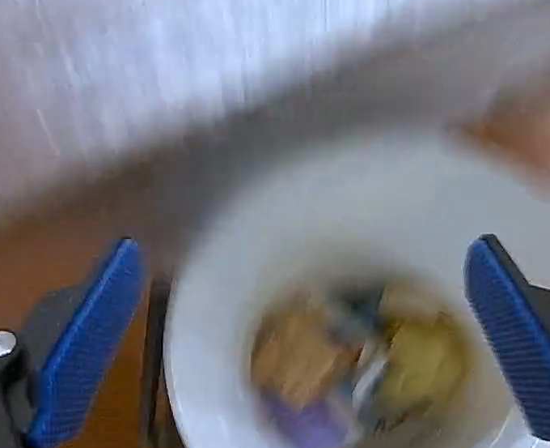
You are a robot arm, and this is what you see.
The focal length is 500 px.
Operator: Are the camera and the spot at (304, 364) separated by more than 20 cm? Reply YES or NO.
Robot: YES
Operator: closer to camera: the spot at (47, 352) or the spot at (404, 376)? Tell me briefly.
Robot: Pretty sure it's the spot at (47, 352).
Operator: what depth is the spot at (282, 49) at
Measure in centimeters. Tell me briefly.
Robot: The camera is 18.1 cm from the spot at (282, 49).
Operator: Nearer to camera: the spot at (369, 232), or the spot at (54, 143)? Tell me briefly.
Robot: The spot at (54, 143) is closer.
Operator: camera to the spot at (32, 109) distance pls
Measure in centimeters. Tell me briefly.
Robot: Around 17.6 cm.
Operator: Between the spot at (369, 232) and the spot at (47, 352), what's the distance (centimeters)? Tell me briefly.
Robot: Roughly 33.7 cm in a straight line.
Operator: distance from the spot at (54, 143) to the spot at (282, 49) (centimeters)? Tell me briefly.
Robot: I'd say 9.3 cm.
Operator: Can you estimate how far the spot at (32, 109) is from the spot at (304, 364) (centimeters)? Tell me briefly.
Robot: Somewhere around 33.8 cm.
